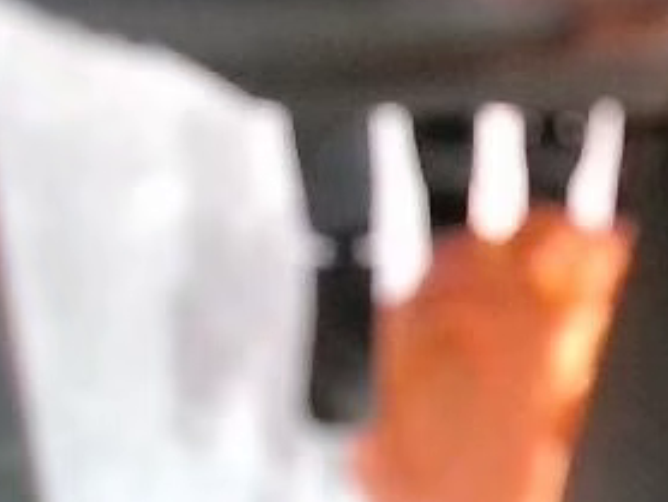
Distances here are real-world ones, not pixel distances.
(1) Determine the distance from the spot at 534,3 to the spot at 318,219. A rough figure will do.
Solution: ~10 centimetres.
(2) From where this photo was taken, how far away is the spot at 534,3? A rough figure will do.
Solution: ~5 centimetres.
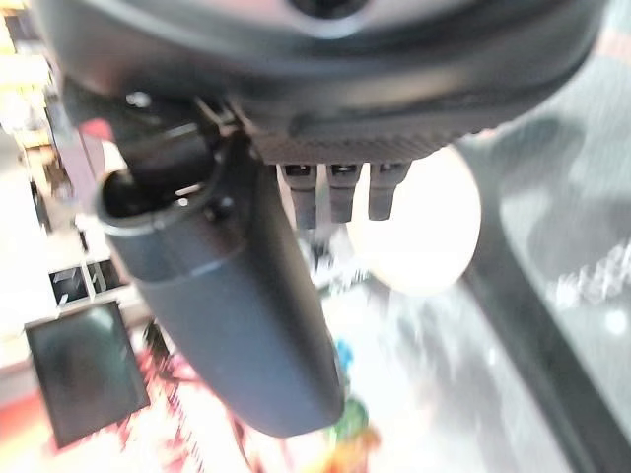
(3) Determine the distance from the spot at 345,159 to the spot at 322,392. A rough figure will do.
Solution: ~7 centimetres.
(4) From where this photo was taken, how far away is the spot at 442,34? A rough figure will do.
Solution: ~5 centimetres.
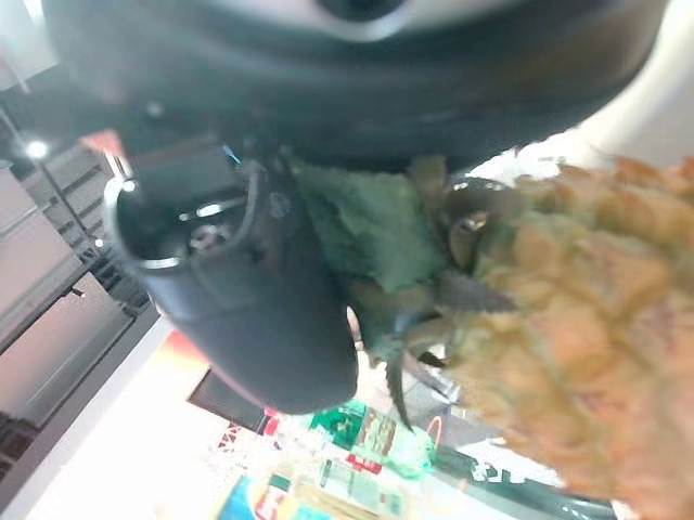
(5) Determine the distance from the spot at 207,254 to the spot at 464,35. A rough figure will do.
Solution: ~5 centimetres.
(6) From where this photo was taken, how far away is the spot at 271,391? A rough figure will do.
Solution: ~7 centimetres.
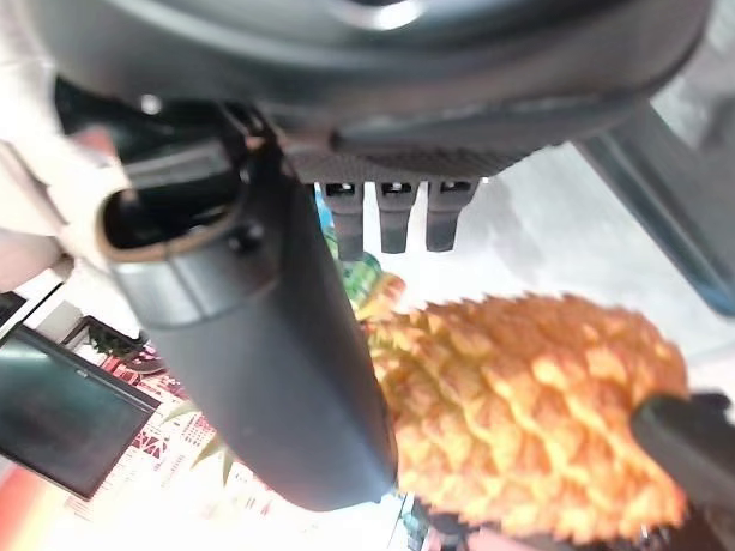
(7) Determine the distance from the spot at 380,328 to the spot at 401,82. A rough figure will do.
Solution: ~10 centimetres.
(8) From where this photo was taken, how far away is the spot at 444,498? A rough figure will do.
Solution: ~12 centimetres.
